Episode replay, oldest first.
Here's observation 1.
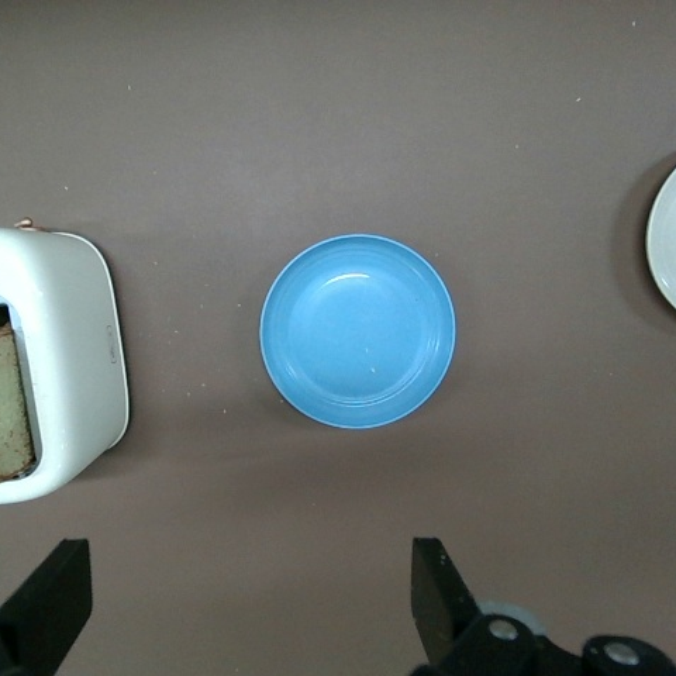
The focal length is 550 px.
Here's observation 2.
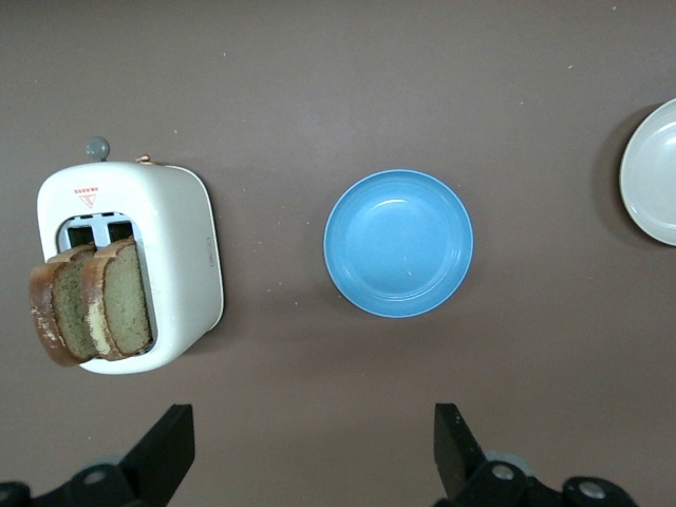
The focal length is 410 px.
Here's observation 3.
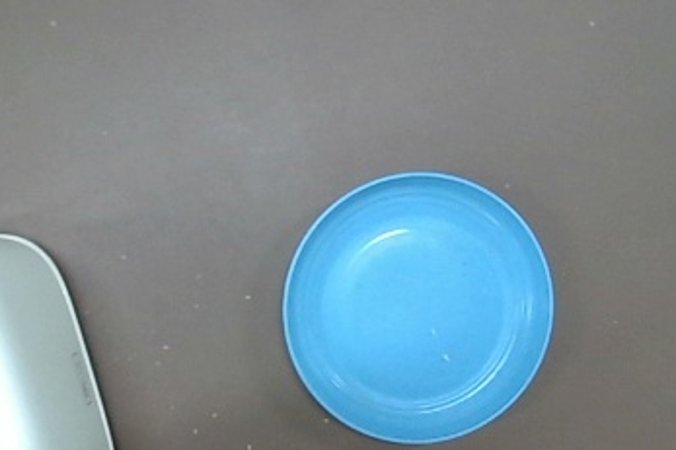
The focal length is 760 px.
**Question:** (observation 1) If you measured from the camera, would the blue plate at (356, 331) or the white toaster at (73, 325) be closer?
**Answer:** the white toaster

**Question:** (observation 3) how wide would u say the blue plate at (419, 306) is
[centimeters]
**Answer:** 19.9 cm

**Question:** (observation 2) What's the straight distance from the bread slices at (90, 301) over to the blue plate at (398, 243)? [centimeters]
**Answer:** 36.7 cm

